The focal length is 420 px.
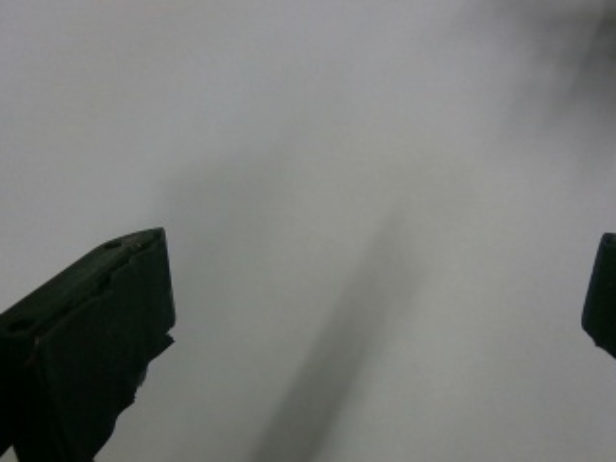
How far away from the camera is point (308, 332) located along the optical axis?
0.19m

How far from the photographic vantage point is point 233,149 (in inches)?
8.68

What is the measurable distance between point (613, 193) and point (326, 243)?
168 millimetres

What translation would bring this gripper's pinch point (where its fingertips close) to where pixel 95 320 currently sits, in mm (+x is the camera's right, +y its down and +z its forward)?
(-51, 6, -45)

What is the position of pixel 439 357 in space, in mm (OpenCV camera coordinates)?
(60, 58, 187)

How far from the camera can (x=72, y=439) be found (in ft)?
0.21

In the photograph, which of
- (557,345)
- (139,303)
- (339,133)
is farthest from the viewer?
(339,133)

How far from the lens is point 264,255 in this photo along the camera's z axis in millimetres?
200

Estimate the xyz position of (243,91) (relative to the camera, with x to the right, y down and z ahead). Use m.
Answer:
(-0.035, -0.077, 0.234)

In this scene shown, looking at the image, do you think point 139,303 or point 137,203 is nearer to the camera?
point 139,303

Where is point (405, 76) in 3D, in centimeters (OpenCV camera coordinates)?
(5.9, -9.3, 24.6)

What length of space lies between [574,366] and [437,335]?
0.07 m

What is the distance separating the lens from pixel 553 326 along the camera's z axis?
194mm

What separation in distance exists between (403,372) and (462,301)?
4.6 cm

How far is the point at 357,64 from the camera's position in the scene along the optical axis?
0.811 feet

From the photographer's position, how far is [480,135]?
0.766 feet

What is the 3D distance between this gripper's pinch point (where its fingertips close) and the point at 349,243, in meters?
0.09

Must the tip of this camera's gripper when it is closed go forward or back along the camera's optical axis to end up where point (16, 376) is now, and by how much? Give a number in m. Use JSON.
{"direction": "back", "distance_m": 0.055}

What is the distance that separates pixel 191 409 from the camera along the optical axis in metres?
0.17

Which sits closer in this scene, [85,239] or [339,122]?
[85,239]

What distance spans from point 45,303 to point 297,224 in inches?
5.78

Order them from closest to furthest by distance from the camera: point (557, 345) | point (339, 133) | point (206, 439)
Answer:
1. point (206, 439)
2. point (557, 345)
3. point (339, 133)

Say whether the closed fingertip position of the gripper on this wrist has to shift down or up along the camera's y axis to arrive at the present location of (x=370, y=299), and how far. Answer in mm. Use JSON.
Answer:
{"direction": "down", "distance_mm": 25}

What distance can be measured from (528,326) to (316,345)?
10.3cm

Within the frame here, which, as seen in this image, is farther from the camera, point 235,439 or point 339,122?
point 339,122

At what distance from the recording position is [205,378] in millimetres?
179

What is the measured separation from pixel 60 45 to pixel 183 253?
0.14m
